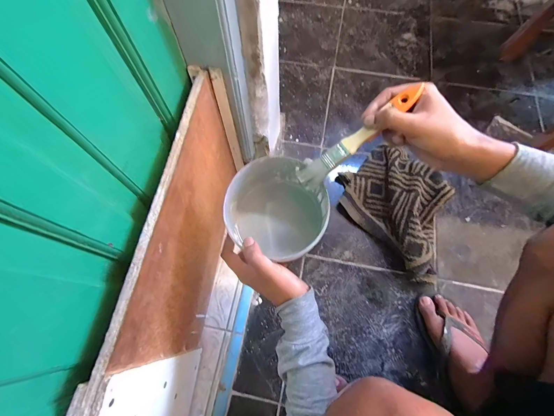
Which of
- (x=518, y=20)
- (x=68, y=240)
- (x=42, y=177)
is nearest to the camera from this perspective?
(x=42, y=177)

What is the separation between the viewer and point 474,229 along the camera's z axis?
0.648m

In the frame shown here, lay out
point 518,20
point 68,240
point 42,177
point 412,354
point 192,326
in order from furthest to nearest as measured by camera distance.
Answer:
point 518,20 > point 412,354 > point 192,326 > point 68,240 > point 42,177

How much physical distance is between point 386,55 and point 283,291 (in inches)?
35.01

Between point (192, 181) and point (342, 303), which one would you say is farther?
point (342, 303)

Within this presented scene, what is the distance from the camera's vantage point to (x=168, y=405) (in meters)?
0.392

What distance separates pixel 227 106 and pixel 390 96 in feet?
0.905

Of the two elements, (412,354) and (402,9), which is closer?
(412,354)

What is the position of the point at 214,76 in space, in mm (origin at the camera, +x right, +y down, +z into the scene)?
(-96, -201, 411)

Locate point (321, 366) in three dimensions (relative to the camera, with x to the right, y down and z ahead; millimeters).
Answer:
(55, 197, 335)

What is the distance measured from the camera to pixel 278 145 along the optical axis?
751 millimetres

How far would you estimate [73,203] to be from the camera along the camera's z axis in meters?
0.244

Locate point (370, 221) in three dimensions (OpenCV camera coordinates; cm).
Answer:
(22.4, 3.2, 64.5)

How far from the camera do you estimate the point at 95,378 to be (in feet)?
0.818

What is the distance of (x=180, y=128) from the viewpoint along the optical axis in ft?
1.180

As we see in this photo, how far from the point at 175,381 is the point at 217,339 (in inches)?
5.56

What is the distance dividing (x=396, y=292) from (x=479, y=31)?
0.920m

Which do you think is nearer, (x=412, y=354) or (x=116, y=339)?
(x=116, y=339)

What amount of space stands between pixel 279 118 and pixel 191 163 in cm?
43.1

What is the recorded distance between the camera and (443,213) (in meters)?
0.658

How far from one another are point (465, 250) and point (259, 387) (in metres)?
0.543

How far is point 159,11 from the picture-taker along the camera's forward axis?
0.323 metres

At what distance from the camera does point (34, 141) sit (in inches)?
8.01
